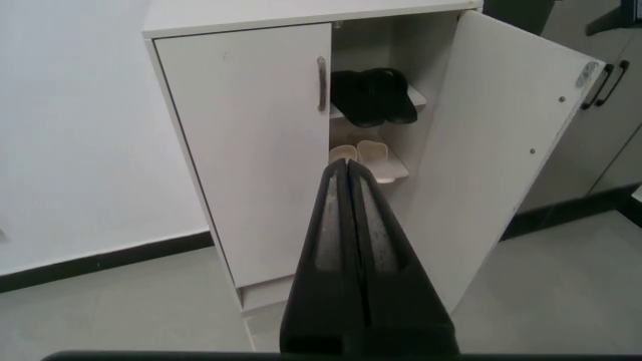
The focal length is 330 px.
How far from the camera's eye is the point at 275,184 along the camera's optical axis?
60.7cm

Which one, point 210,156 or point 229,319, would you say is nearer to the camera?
point 210,156

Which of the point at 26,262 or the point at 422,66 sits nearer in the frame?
the point at 422,66

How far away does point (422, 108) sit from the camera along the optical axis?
2.281 ft

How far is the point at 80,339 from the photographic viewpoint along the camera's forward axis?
851mm

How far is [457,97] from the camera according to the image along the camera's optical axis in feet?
1.925

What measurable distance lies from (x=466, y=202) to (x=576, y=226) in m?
0.816

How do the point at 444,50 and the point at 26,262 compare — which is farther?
the point at 26,262

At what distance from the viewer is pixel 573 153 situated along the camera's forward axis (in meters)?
0.864

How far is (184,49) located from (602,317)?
1.232m

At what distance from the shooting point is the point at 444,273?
76.3cm

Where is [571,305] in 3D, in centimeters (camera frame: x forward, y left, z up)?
(94.9, -73.1, -35.1)

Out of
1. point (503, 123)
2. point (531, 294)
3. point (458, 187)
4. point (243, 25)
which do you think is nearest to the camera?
point (243, 25)

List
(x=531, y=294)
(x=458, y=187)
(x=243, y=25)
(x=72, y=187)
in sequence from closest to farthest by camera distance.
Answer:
1. (x=243, y=25)
2. (x=458, y=187)
3. (x=72, y=187)
4. (x=531, y=294)

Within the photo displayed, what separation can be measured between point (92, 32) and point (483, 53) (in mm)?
684

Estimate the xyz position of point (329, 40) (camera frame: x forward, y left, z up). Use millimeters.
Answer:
(462, -14, 203)

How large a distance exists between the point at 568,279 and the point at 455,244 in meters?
0.595

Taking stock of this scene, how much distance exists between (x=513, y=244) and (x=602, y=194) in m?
0.350

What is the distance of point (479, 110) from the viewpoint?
21.42 inches

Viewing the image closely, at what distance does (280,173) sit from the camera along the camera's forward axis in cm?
59.5

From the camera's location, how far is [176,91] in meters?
0.439

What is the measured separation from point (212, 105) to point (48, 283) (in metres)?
0.896

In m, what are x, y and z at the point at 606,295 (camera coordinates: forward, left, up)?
(0.979, -0.859, -0.332)
